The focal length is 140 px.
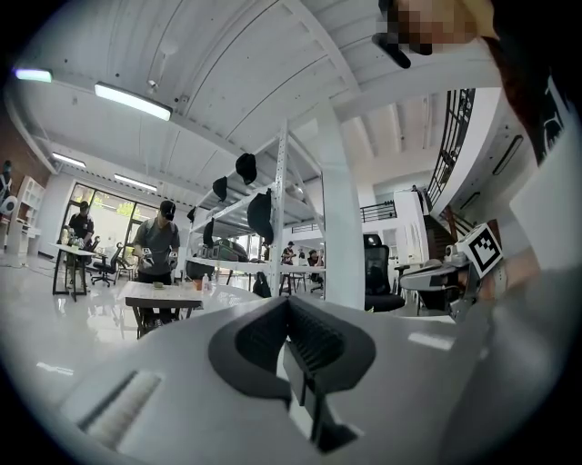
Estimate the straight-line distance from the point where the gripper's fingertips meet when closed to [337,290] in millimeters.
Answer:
819

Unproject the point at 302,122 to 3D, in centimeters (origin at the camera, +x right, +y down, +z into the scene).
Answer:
(18.6, -142.8, 152.6)

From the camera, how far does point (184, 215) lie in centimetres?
432.3

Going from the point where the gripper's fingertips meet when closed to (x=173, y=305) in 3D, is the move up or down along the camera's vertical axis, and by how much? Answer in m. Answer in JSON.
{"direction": "down", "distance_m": 0.572}

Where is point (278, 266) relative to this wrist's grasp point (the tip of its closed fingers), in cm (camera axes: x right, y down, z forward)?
(-5.0, 10.5, 47.4)

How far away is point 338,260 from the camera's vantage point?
84.3 cm

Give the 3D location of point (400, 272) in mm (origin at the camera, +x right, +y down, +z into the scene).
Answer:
(1084, 405, 1078)

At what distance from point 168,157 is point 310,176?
3101 millimetres

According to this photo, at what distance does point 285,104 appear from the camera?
4.711ft

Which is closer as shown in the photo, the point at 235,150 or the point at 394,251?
the point at 235,150

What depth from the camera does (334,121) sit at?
3.751 ft

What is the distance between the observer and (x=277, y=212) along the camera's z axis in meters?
0.648

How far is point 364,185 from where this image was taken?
532.9cm

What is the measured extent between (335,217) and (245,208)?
66.1 cm

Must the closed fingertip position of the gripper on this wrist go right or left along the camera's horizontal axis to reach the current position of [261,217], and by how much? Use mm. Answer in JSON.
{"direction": "left", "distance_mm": 128}

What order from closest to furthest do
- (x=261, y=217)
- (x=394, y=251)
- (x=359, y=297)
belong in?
(x=261, y=217) → (x=359, y=297) → (x=394, y=251)

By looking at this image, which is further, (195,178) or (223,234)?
(195,178)

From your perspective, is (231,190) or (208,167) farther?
(208,167)

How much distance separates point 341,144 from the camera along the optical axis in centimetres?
103.3

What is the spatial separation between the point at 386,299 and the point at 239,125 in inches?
112.67

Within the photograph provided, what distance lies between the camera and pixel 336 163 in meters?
1.023

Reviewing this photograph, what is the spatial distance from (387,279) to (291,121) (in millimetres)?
2432

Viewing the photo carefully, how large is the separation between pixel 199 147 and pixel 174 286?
2407 millimetres

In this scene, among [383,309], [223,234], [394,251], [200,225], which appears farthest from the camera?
[394,251]

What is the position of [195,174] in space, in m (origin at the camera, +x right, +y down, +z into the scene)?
(-2.325, -1.389, 2.905)

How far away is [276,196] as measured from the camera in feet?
2.220

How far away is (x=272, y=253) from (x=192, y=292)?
126.2cm
